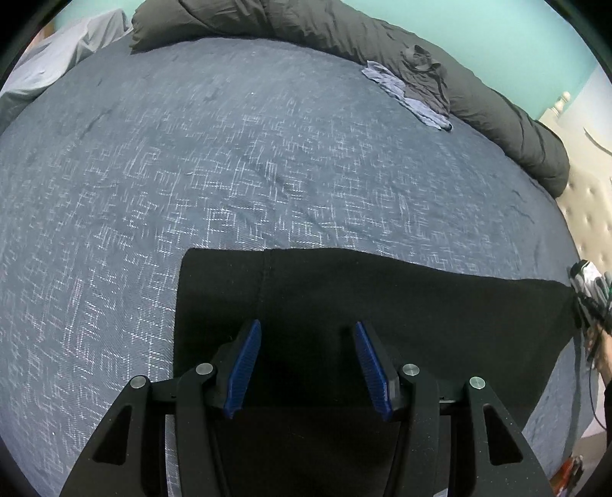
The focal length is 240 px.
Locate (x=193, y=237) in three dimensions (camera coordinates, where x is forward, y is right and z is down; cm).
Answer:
(15.1, -7.8, -1.6)

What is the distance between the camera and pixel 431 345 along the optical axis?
145mm

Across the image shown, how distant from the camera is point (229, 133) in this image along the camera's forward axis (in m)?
0.207

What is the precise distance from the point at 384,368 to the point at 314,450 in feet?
0.248

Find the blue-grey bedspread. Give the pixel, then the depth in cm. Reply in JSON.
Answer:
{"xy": [229, 172], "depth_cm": 18.5}

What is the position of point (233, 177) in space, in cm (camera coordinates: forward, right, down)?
(18.3, -6.1, -6.9)

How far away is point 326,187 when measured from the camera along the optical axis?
0.208 m

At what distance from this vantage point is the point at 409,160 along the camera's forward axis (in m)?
0.282

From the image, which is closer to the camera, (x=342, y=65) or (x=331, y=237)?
(x=331, y=237)

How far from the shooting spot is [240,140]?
0.206 meters

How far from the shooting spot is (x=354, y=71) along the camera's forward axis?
1.328ft

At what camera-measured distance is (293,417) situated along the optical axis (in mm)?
109

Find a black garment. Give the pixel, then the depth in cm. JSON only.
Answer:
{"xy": [420, 306], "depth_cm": 15.4}

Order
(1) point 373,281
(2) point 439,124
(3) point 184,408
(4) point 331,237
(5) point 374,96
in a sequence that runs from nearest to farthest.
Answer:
1. (3) point 184,408
2. (1) point 373,281
3. (4) point 331,237
4. (5) point 374,96
5. (2) point 439,124

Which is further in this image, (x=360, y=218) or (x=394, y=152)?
(x=394, y=152)

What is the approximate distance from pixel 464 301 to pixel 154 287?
236 millimetres

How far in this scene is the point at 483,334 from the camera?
160mm

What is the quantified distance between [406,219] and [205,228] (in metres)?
0.187

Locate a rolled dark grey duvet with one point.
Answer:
[344, 30]

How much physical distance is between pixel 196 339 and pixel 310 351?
0.064 m
